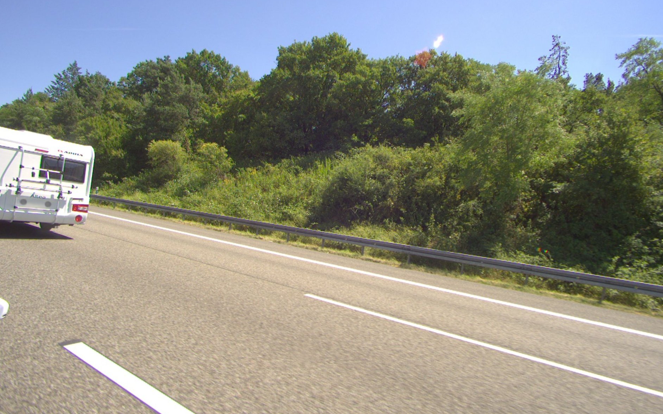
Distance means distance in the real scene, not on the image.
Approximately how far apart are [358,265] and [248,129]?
2684 centimetres

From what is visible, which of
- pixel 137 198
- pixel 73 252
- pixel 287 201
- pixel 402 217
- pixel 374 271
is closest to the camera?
pixel 73 252

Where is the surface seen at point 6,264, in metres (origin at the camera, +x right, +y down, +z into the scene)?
(-5.47, 0.93, 5.85)

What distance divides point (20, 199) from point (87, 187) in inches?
51.3

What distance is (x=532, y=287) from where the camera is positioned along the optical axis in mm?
12277

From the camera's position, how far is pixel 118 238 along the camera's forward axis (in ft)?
34.6

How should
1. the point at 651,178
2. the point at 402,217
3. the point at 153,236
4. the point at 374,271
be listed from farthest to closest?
the point at 402,217 > the point at 651,178 > the point at 153,236 > the point at 374,271

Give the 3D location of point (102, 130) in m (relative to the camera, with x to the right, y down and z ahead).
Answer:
(-22.89, -7.33, 34.98)

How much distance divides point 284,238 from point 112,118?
3827 cm

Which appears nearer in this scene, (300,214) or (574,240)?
(574,240)

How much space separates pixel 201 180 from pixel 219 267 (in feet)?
66.7

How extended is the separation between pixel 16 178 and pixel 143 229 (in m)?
7.02

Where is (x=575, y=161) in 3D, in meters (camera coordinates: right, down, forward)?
(10.18, -1.83, 14.43)

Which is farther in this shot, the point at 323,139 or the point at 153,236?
the point at 323,139

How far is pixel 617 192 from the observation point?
13.4 meters

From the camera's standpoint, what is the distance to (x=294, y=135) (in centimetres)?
3014

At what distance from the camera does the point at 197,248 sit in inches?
416

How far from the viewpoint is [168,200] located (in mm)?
25242

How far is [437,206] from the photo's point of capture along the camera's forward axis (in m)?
17.7

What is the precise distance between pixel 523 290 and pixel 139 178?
31848 millimetres

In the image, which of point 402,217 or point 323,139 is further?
point 323,139

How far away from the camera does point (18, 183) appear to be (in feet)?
23.8

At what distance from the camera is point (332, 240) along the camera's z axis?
14.7 meters
